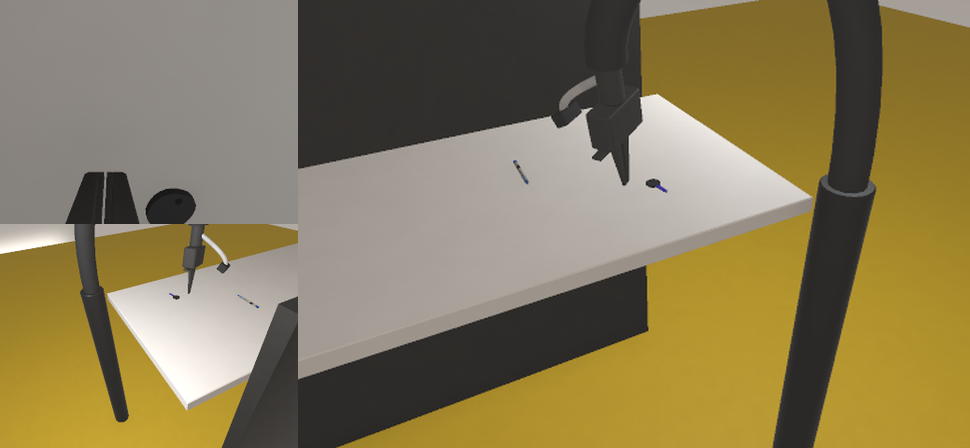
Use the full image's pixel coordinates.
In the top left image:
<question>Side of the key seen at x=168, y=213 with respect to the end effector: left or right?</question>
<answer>Right</answer>
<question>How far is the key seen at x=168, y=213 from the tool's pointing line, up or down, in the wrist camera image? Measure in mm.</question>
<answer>Down: 36 millimetres</answer>
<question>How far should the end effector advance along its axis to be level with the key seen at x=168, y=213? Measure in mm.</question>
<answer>11 millimetres</answer>
